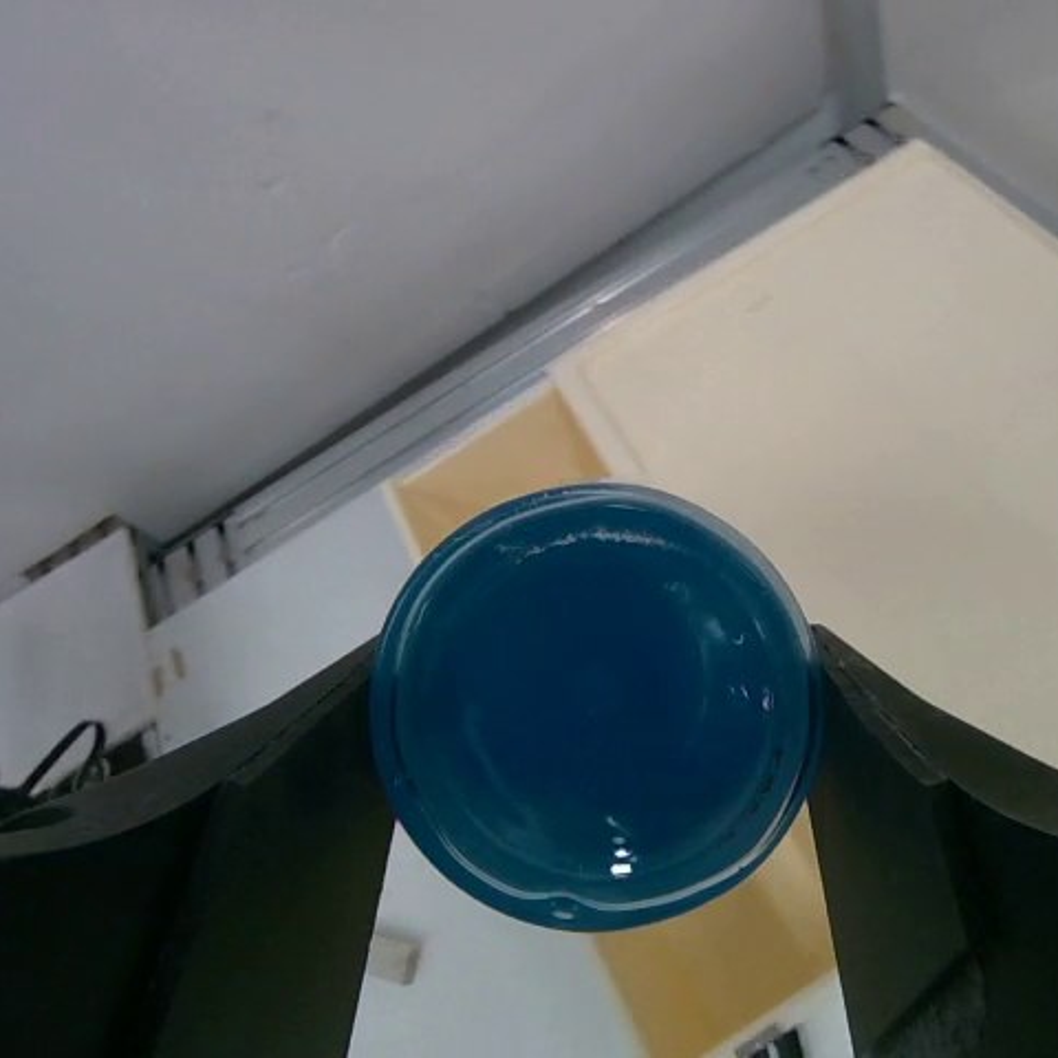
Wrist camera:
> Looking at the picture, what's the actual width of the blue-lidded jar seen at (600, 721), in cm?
about 6.1 centimetres
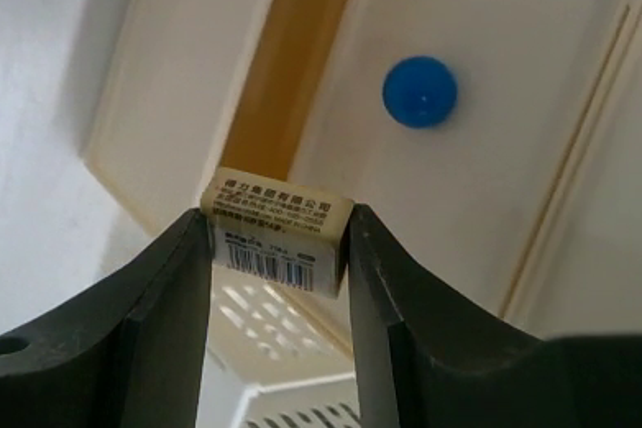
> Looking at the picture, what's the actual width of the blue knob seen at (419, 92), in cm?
about 1.9 centimetres
